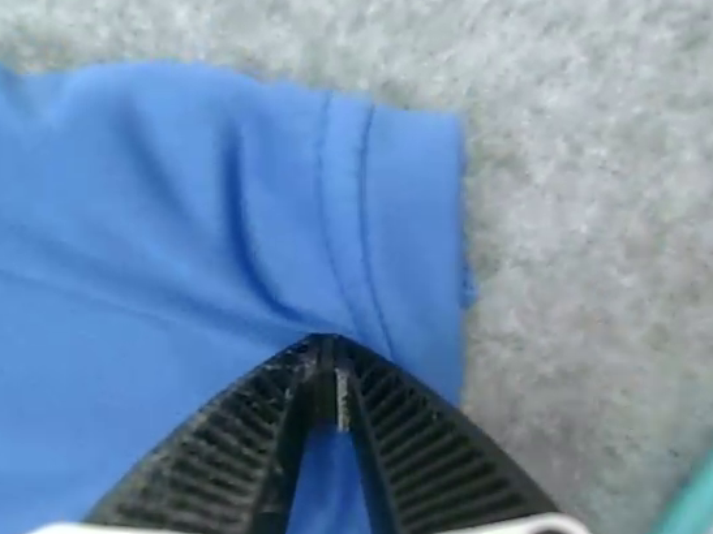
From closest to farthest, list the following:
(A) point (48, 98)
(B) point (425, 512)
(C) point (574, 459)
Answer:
(B) point (425, 512)
(A) point (48, 98)
(C) point (574, 459)

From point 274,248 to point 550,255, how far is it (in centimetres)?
5.7

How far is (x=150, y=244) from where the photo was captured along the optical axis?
0.113 meters

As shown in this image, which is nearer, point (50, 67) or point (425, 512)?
point (425, 512)

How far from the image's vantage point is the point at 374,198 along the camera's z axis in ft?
0.375

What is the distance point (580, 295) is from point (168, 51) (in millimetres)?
95

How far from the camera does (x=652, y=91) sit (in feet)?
0.383

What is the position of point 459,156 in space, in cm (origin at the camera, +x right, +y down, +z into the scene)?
(2.0, -2.2, 11.6)

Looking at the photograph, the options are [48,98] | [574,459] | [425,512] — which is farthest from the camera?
[574,459]

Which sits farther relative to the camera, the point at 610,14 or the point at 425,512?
the point at 610,14

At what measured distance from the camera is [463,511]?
83 mm

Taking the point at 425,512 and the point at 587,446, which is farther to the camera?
the point at 587,446

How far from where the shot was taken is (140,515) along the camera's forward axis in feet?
0.271

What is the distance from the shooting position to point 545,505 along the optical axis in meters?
0.083

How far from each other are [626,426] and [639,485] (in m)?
0.015

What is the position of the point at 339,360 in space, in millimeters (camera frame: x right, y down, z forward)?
(-3, 19, 119)

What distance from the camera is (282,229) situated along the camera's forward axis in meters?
0.115

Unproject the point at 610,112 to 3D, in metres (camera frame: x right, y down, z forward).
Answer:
(0.051, -0.031, 0.117)

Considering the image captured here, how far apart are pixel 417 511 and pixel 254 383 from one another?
0.040 metres

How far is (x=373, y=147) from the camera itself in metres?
0.114

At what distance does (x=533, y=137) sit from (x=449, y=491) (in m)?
0.070

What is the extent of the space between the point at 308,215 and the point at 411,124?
0.027m

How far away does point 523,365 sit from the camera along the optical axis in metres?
0.126
